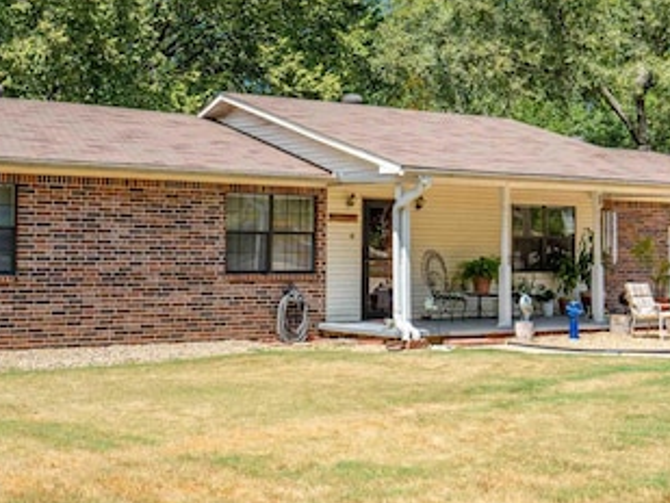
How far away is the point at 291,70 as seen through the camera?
28.8 m

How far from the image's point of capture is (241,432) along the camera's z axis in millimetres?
8715

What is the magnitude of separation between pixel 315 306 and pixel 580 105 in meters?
19.2

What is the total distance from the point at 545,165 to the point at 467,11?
543 inches

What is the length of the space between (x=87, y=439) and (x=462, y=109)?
25.4 m

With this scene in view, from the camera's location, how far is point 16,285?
13.9 m

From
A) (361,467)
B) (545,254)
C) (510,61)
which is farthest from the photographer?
(510,61)

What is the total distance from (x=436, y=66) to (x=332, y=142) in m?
15.2

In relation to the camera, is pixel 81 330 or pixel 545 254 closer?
pixel 81 330

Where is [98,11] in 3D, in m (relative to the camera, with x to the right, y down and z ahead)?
(-5.90, -5.99, 24.63)

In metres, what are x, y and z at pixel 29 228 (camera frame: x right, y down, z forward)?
(-4.34, -0.32, 14.01)

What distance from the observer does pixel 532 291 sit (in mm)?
20078

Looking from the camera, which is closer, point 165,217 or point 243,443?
point 243,443

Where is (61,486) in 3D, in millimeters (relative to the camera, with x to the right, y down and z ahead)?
(-1840, 1585, 6704)

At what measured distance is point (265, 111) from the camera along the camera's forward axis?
18.7m

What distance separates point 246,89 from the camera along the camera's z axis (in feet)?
97.9

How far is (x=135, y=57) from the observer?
85.5ft

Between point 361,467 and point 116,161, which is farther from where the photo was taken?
point 116,161

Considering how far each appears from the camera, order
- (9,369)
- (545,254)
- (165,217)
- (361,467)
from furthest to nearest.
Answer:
(545,254), (165,217), (9,369), (361,467)

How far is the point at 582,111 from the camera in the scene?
33.9 m

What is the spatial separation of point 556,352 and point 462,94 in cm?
1768

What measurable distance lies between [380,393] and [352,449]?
3058mm

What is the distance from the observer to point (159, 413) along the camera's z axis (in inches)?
380
